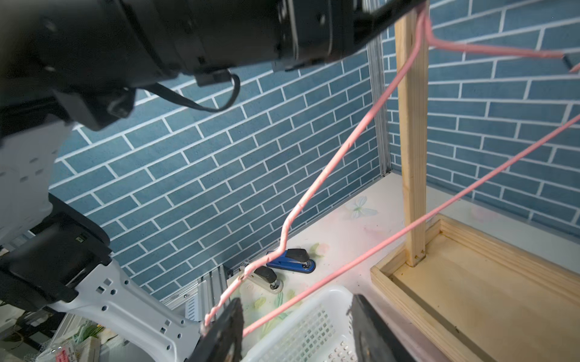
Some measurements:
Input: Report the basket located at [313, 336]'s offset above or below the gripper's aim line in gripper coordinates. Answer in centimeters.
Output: 32.6 cm down
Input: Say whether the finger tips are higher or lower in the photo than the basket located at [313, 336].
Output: higher
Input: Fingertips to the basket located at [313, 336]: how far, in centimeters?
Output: 36.9 cm
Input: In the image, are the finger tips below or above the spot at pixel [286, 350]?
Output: above
